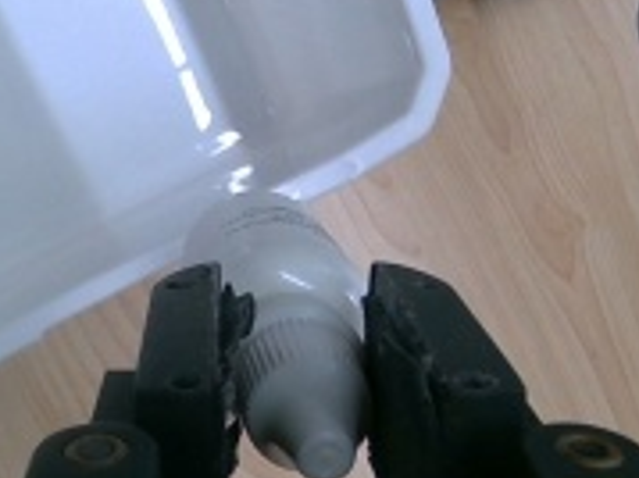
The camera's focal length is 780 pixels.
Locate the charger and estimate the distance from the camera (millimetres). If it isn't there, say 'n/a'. n/a
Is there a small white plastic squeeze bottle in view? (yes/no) yes
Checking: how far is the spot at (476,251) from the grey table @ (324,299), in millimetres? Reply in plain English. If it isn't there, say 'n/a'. n/a
